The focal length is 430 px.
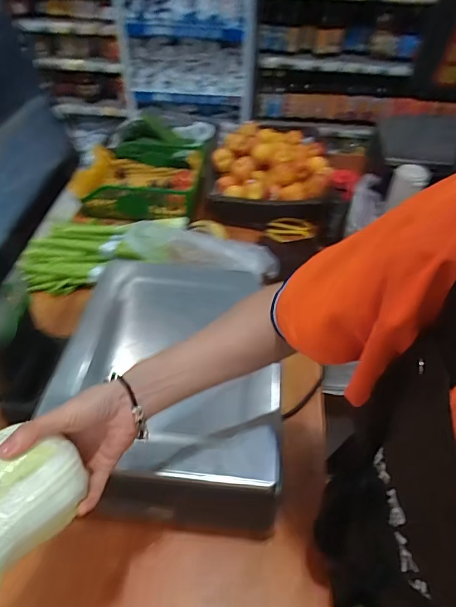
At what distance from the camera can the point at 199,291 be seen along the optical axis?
0.693 metres

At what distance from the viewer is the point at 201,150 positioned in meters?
1.146

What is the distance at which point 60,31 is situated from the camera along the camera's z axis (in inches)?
91.54

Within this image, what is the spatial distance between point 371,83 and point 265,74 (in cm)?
60.5

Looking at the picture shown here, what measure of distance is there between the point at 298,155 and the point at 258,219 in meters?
0.256

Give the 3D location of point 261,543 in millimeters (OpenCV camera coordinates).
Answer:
(43, 315, 559)

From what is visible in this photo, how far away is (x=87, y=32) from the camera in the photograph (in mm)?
2318

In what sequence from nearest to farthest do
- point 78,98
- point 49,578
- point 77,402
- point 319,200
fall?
point 77,402 < point 49,578 < point 319,200 < point 78,98

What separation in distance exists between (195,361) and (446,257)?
9.40 inches

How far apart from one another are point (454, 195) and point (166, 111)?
2432mm

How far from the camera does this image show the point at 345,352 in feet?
1.137

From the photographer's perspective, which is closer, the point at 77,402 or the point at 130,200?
the point at 77,402

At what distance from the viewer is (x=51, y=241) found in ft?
3.054

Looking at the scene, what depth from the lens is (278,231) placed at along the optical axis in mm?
1041

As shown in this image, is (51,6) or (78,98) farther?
(78,98)

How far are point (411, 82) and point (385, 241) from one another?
8.498ft

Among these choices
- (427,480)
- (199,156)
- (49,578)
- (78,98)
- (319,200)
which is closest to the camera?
(427,480)

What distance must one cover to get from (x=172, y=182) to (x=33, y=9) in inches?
72.82

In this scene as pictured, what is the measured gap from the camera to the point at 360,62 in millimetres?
2471

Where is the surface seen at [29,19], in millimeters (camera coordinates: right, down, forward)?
(-1032, -1482, 2225)

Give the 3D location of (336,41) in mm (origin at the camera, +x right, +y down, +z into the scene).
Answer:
(631, -1526, 2486)

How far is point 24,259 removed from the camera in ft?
2.965
